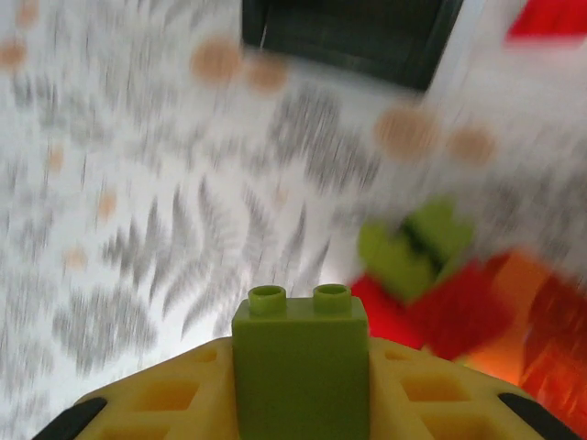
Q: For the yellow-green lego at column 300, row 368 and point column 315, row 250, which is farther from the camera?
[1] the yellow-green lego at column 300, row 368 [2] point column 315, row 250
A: 2
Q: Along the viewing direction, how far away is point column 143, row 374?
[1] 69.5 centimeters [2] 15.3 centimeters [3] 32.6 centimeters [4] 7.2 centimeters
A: 4
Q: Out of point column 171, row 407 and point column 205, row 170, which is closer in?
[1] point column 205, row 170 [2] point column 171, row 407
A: 2
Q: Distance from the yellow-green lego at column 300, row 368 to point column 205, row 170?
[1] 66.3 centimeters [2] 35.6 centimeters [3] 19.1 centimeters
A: 3
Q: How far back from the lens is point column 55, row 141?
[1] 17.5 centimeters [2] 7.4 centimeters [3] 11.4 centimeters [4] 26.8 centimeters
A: 4
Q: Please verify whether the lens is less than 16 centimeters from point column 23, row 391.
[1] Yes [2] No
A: 2
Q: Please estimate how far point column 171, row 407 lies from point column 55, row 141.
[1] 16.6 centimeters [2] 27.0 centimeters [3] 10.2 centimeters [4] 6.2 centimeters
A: 2
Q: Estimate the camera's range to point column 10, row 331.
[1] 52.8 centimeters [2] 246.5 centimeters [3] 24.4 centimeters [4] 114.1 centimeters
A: 3
